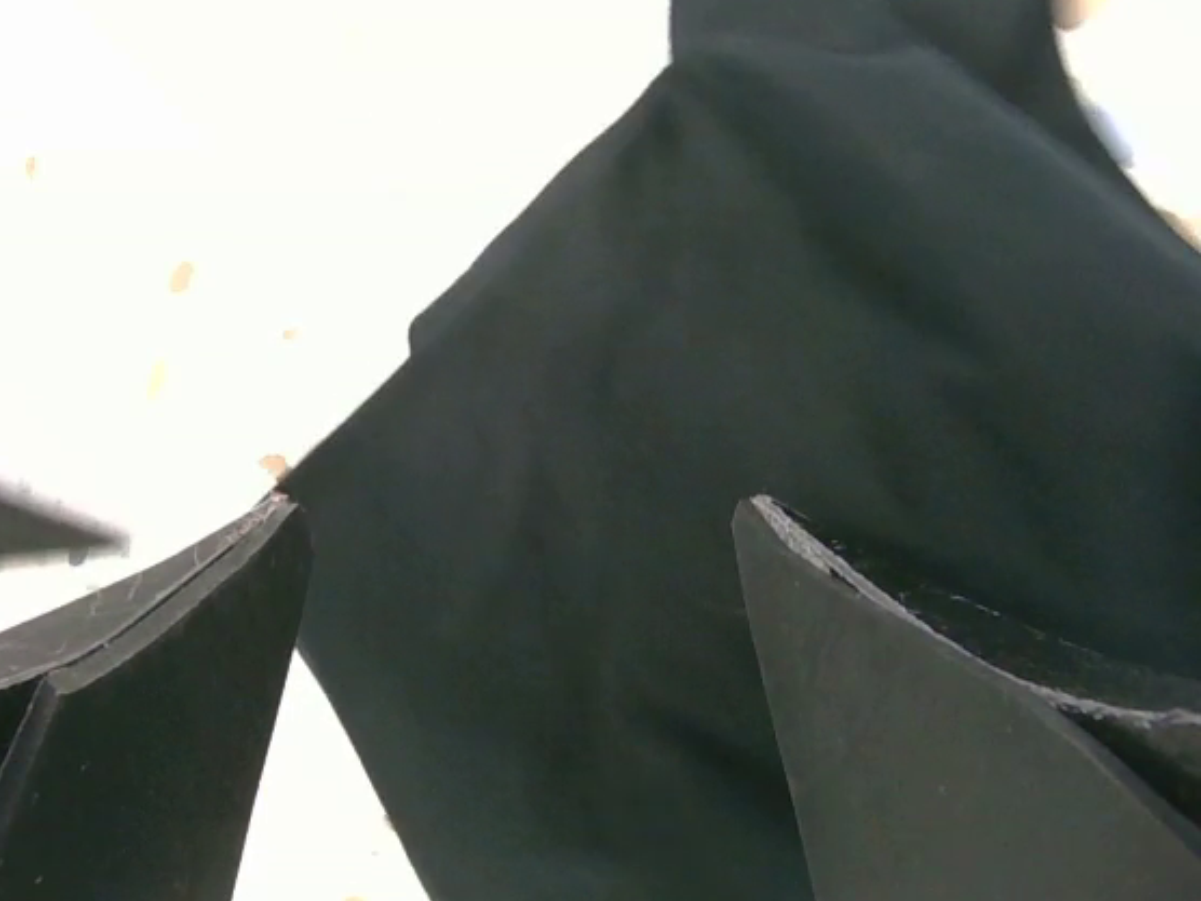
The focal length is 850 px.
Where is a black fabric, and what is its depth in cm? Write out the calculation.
Location: (748, 355)
Edges: (309, 666), (1153, 205)
Span in pixels = √((1153 − 309)² + (666 − 205)²) = 962 px
Actual span ≈ 23.3 cm
Distance from the camera = focal length × actual span / span in pixels = 850 × 23.3 / 962 = 20.6 cm
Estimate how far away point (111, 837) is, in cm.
7.8
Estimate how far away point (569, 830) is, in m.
0.202
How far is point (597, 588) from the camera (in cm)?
20.5
